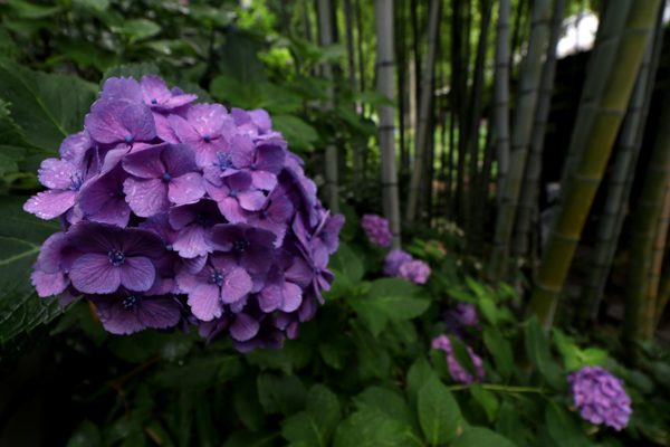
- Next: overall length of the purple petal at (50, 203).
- 2.6cm
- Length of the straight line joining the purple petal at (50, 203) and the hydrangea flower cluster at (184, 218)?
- 6.7cm
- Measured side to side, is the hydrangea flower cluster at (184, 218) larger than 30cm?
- No
